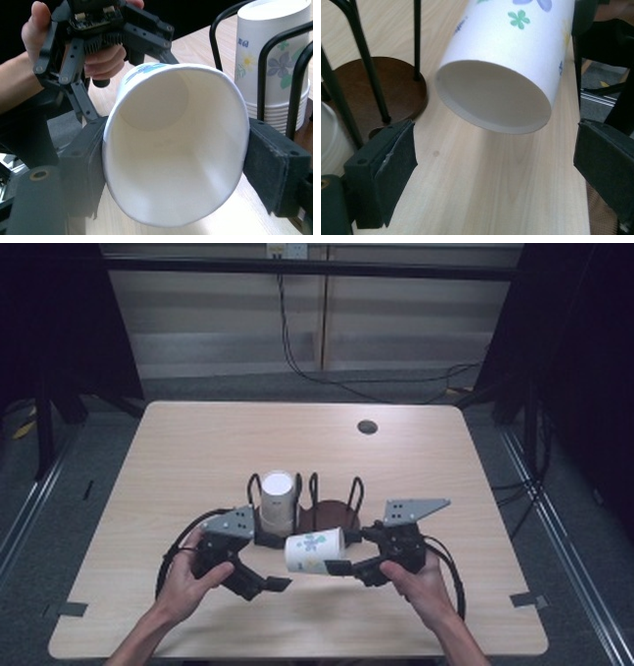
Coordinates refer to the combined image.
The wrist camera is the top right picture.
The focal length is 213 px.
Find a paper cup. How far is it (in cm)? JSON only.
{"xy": [502, 74], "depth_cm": 7.7}
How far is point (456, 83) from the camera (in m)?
0.09
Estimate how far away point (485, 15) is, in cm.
8.4
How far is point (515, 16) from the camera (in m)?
0.08
